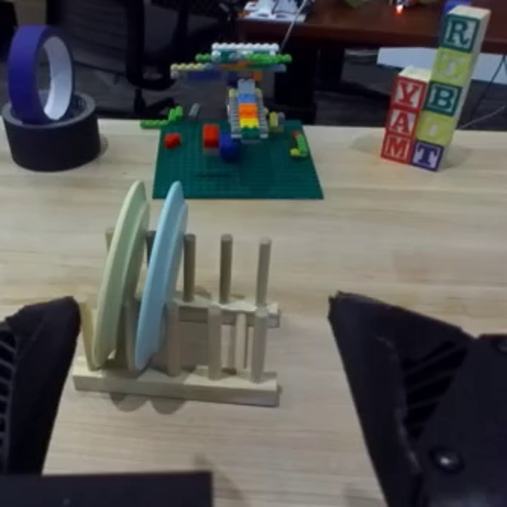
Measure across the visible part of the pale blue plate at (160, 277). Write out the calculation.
Actual size ~ 10.7 cm
Opposite edges: (143, 370), (178, 184)
Size in the image = sqrt((178 - 143)**2 + (370 - 184)**2) = 189 px
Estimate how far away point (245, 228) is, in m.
0.485
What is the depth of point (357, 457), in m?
0.315
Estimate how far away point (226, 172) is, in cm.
55.3
